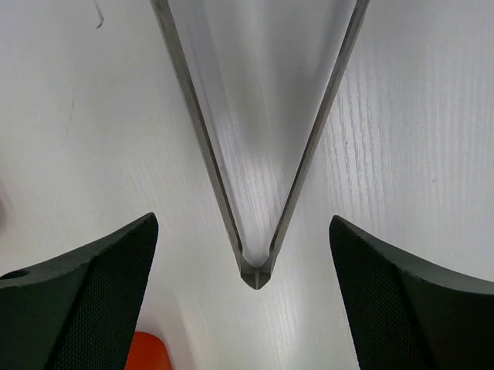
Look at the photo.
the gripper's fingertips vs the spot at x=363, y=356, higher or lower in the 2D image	higher
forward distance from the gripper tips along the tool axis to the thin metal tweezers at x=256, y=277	1.9 cm
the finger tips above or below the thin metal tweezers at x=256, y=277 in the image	above
